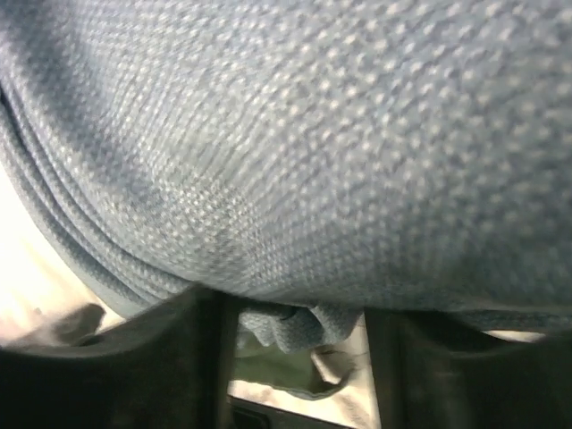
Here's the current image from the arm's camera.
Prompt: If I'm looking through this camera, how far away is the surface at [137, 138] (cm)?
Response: 9.8

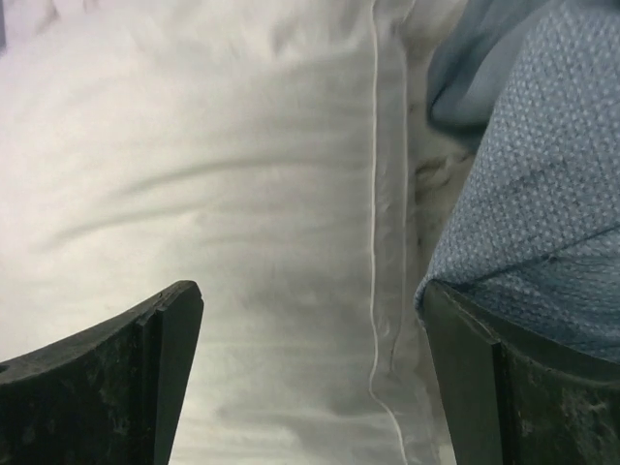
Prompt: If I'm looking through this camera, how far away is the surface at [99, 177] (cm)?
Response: 19.7

